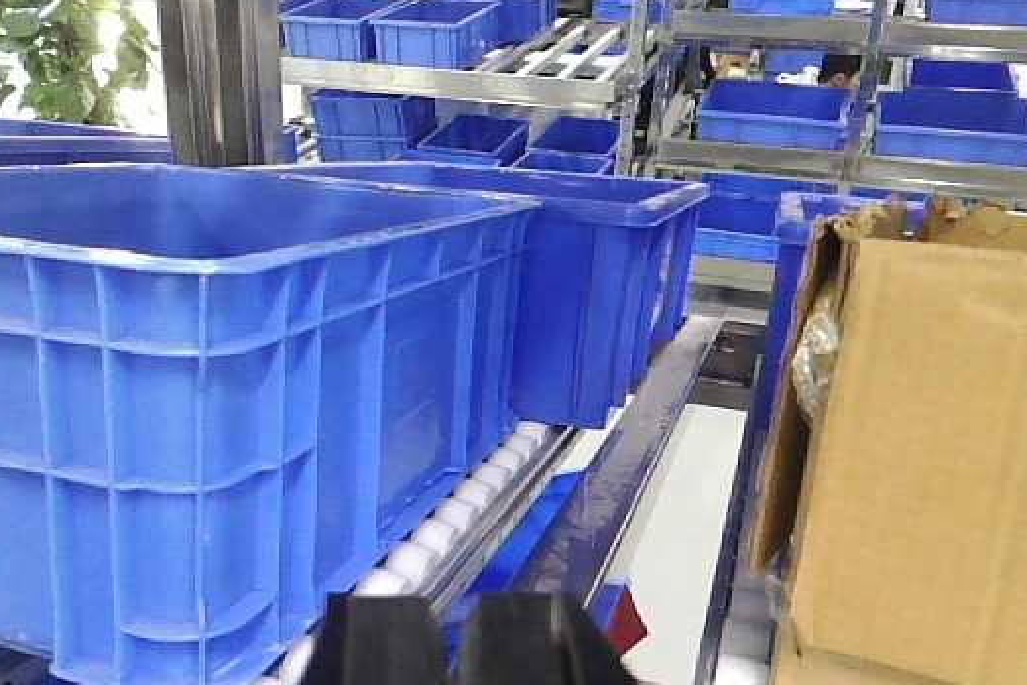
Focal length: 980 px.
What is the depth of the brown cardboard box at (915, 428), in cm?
35.9
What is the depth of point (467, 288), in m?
0.565
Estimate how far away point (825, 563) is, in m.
0.371
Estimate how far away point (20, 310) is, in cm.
33.2
